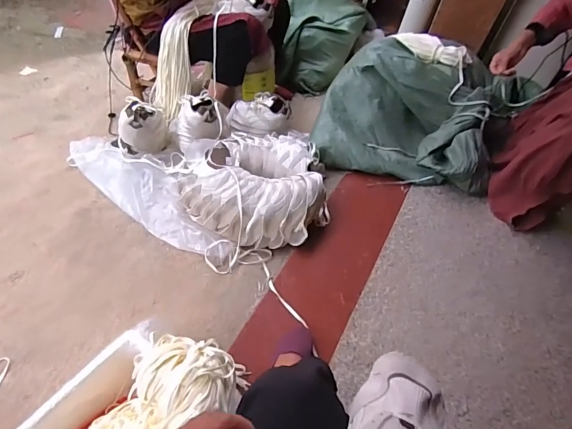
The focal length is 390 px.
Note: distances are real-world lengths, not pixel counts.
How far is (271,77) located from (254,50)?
0.599 feet

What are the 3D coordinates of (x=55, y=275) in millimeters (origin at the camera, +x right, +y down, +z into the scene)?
(-649, 172, 1041)

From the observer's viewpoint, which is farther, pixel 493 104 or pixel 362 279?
pixel 493 104

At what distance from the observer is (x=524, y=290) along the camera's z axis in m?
1.12

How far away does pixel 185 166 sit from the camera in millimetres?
1337

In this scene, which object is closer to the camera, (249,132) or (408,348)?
(408,348)

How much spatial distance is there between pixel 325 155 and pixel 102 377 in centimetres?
93.3

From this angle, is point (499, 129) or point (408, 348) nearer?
point (408, 348)

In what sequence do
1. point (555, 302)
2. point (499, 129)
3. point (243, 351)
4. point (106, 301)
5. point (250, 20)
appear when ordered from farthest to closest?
point (499, 129) > point (250, 20) > point (555, 302) > point (106, 301) > point (243, 351)

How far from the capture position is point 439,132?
1375mm

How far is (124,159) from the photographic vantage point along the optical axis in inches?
53.22

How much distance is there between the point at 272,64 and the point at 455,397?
1.21 metres

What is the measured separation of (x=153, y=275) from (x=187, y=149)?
47.6 centimetres

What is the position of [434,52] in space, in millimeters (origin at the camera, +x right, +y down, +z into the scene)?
(544, -600, 1486)

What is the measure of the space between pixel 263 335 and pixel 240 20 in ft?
3.32

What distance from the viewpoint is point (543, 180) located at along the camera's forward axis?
1.18 metres

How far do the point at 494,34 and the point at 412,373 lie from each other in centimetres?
162.4

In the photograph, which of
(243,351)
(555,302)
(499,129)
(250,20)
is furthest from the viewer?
(499,129)

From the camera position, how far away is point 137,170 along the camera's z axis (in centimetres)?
126.9

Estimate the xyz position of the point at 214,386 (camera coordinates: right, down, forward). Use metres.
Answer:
(-0.124, 0.299, 0.664)

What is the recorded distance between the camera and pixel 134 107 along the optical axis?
4.113 ft

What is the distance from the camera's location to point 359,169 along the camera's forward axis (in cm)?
133.7

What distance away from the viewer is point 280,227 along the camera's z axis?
3.551 ft
